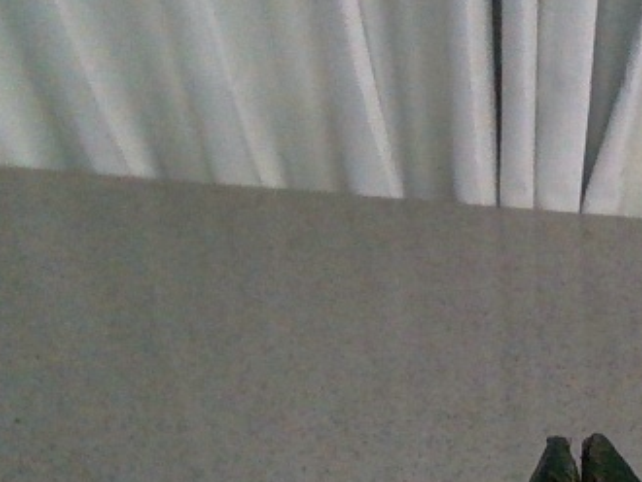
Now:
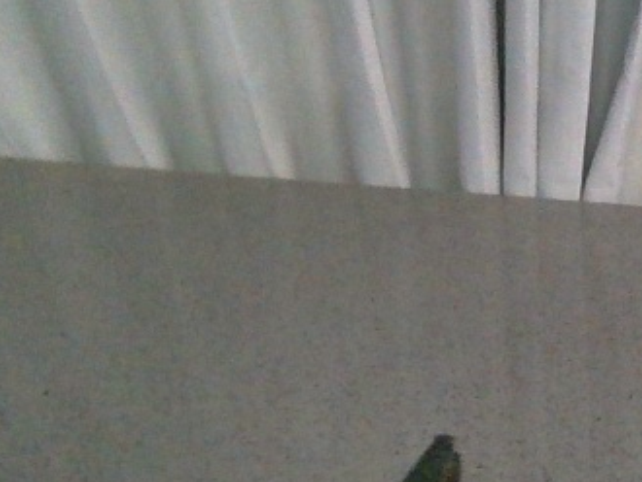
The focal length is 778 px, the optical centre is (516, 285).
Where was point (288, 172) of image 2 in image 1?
[277, 180]
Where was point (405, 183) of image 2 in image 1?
[398, 193]
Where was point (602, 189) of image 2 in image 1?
[602, 200]
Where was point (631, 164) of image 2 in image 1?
[632, 175]
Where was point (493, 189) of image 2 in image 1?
[489, 200]
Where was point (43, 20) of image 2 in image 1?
[23, 23]
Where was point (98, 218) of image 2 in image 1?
[79, 230]
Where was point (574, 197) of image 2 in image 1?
[574, 209]
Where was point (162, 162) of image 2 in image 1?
[146, 170]
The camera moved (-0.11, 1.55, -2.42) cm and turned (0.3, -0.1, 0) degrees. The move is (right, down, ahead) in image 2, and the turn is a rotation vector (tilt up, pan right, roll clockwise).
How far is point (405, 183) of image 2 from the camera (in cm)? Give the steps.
In image 1: (398, 193)
Lens distortion: small
Corrected for the turn = (398, 193) rotated by (-0.3, 0.1, 0) degrees = (399, 197)
Parallax in y = 197 - 183 = 14 px
Pixels from centre = 197 - 285 = -88 px
Depth = (focal length * move down - pixels from centre * move ahead) / parallax = (778 * 1.55 - (-88) * (-2.42)) / 14 = (1205.9 - 212.96) / 14 = 992.94 / 14 = 70.9 cm
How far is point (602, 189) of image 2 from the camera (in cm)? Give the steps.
In image 1: (602, 200)
Lens distortion: small
Corrected for the turn = (602, 200) rotated by (-0.3, 0.1, 0) degrees = (603, 204)
Parallax in y = 204 - 189 = 15 px
Pixels from centre = 204 - 285 = -81 px
Depth = (focal length * move down - pixels from centre * move ahead) / parallax = (778 * 1.55 - (-81) * (-2.42)) / 15 = (1205.9 - 196.02) / 15 = 1009.88 / 15 = 67.3 cm
